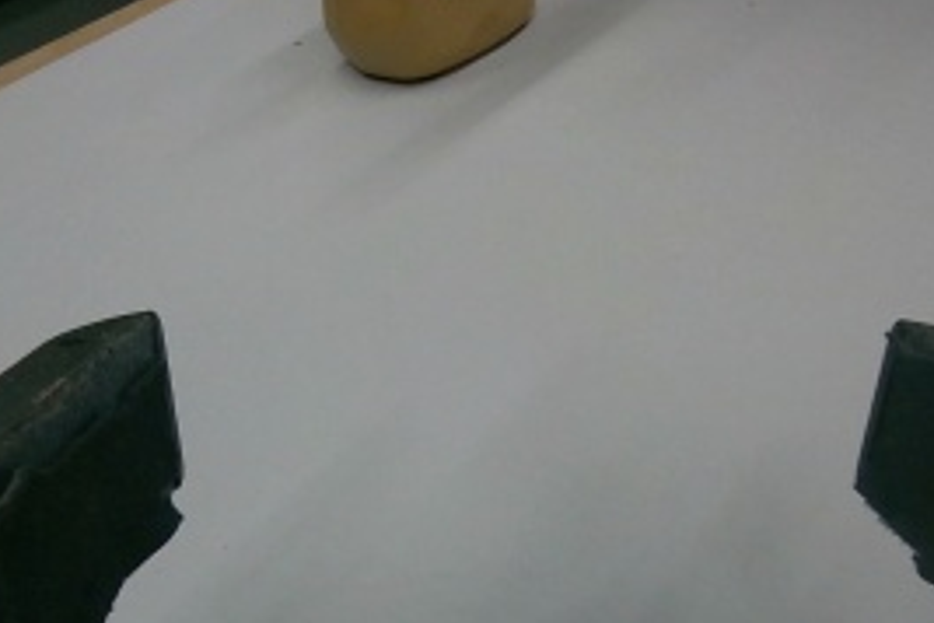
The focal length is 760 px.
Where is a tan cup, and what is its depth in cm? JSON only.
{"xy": [421, 15], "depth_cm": 26.7}
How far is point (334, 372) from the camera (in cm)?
19.0
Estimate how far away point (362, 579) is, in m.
0.148
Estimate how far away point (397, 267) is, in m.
0.214
